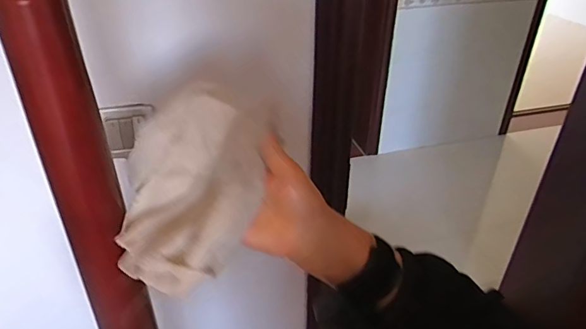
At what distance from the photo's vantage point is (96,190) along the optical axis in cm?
37.4

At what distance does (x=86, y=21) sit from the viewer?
23.88 inches

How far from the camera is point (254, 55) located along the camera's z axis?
696 millimetres

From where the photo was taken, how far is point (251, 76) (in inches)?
27.95

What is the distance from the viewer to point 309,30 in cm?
69.7

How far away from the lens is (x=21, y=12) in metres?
0.29

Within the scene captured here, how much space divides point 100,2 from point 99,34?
0.04 m

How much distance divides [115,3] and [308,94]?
0.32m

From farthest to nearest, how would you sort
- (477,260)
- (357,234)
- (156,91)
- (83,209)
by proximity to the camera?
(477,260)
(156,91)
(357,234)
(83,209)

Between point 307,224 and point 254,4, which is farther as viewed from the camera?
point 254,4

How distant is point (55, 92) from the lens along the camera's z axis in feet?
1.07

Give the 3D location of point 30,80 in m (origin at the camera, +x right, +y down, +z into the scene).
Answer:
(-0.188, -0.060, 0.316)

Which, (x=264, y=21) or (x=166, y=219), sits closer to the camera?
(x=166, y=219)

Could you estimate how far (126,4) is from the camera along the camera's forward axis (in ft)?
1.97

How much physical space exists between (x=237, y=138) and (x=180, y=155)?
2.83 inches

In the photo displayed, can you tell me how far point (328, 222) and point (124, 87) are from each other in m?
0.41

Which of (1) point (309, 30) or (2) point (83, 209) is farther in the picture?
(1) point (309, 30)

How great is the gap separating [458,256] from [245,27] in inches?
74.11

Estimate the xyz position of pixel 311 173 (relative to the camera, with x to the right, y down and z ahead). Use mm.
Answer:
(34, 16, 804)

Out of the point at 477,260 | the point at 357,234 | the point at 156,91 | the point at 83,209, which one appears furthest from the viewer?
the point at 477,260

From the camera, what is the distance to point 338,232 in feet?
1.36

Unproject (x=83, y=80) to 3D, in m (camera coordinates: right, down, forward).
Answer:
(-0.162, -0.065, 0.339)

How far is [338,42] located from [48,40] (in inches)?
19.29
